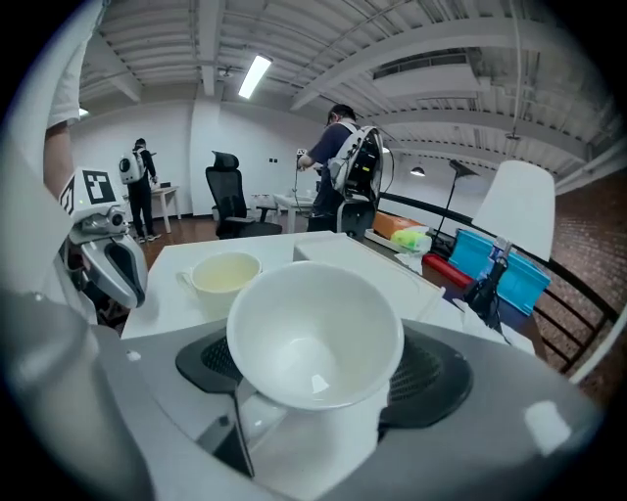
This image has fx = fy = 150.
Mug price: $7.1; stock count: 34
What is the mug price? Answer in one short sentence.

The mug price is $7.1.

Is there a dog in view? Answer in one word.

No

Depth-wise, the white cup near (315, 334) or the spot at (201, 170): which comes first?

the white cup near (315, 334)

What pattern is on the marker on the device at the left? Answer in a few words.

A black and white square pattern

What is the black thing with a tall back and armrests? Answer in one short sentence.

It is an office chair.

